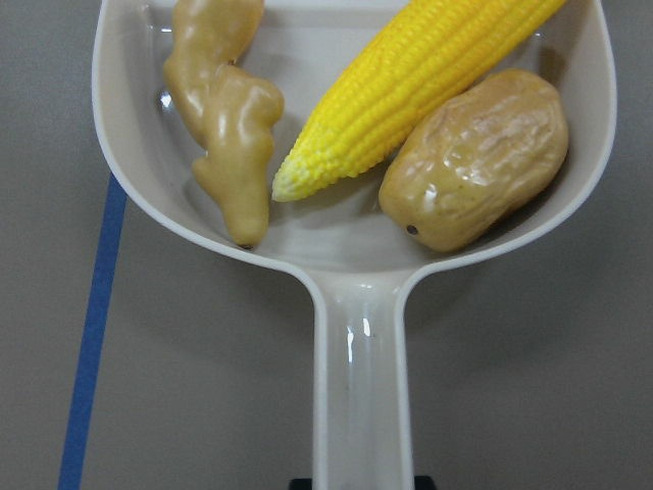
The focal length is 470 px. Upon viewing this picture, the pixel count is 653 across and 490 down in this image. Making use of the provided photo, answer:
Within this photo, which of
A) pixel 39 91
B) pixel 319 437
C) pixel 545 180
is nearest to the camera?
pixel 319 437

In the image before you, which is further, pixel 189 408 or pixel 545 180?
pixel 189 408

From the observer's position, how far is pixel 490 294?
0.225m

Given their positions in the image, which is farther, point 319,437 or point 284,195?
point 284,195

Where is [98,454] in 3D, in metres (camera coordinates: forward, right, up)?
(0.213, -0.103, -0.093)

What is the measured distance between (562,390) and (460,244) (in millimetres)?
87

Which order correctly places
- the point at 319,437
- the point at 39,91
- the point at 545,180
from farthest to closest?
the point at 39,91 > the point at 545,180 > the point at 319,437

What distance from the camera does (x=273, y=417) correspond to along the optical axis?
0.216 m

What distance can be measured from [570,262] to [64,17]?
0.288 meters

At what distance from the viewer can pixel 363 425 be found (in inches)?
5.88

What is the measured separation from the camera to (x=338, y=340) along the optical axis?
0.518ft

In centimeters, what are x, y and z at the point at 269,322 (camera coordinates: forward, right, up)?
(22.3, -2.7, -3.5)

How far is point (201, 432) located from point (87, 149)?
149mm

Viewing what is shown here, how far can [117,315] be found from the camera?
22.3 centimetres

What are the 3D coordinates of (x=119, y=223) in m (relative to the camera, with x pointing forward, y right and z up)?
(0.231, -0.101, 0.012)

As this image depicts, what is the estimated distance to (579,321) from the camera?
224 mm

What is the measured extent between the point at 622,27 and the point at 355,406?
243mm

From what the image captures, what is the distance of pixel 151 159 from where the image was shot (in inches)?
8.51

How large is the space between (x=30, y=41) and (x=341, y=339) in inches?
9.06

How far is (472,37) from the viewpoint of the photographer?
196 mm

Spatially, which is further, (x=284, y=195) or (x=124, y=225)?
(x=124, y=225)

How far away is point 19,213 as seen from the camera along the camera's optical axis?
9.12 inches

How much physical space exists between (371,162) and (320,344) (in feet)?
0.297
